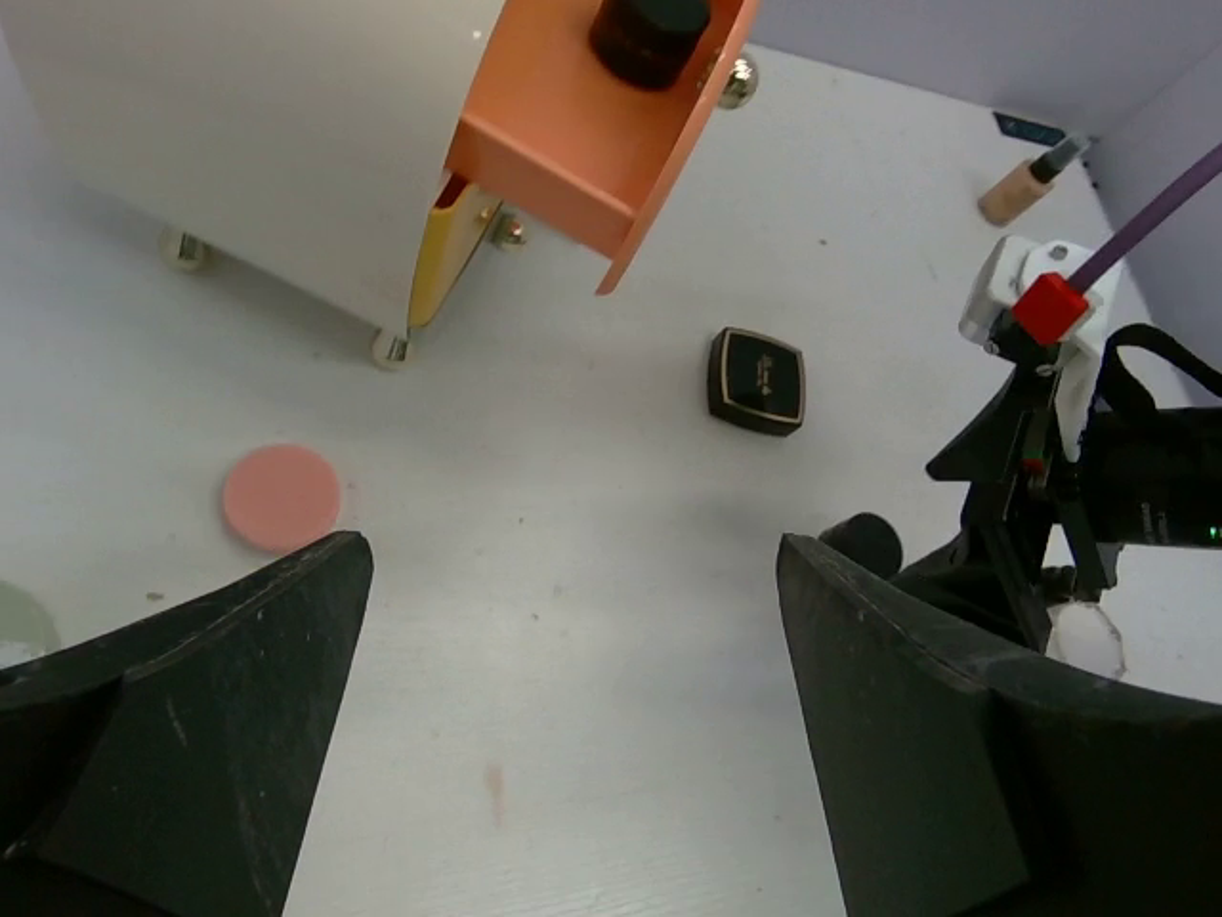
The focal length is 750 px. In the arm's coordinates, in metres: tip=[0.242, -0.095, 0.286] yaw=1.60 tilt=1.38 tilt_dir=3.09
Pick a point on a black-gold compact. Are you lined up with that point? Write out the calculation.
Black-gold compact: at (757, 373)
Going straight down, the gripper lands at: (390, 731)
Gap right in the image ≈ 0.208 m
Gap up in the image ≈ 0.236 m
Image right, in the arm's axes = (cos(yaw), sin(yaw)) = (cos(1.60), sin(1.60)) = (-0.029, 1.000)
Image up, in the arm's axes = (-sin(yaw), cos(yaw)) = (-1.000, -0.029)
Move = gap right * image right + gap up * image up = 0.208 * (-0.029, 1.000) + 0.236 * (-1.000, -0.029) = (-0.242, 0.201) m
Goal = tip + move = (0.242, -0.095) + (-0.242, 0.201) = (0.000, 0.106) m
Length of the move = sqrt((-0.242)^2 + 0.201^2) = 0.315 m
Lined up (within 0.02 m)? 0.315 >= 0.02, so no
